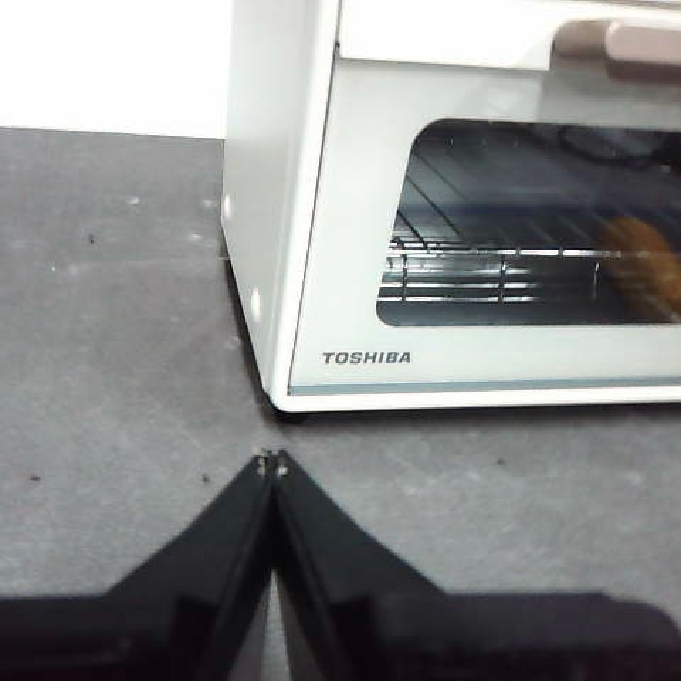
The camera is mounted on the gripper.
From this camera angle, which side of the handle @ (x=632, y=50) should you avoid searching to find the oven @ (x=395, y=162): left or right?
Right
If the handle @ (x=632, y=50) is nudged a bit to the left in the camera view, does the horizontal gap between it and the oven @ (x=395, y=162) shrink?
Yes
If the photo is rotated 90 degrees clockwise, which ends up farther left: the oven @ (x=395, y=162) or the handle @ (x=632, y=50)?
The oven
